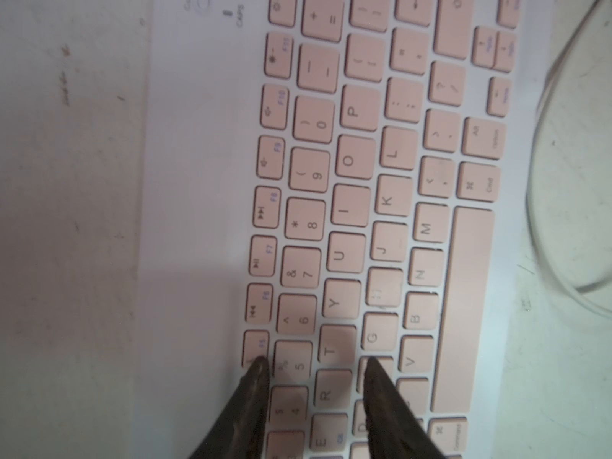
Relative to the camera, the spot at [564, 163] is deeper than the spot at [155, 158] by 0.02 meters.
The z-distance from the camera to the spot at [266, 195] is 0.09 meters.
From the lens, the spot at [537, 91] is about 0.10 meters away.
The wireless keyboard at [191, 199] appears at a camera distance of 0.09 meters.
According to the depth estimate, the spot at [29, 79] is 0.08 meters from the camera.
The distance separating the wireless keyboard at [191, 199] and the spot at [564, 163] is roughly 0.16 meters.
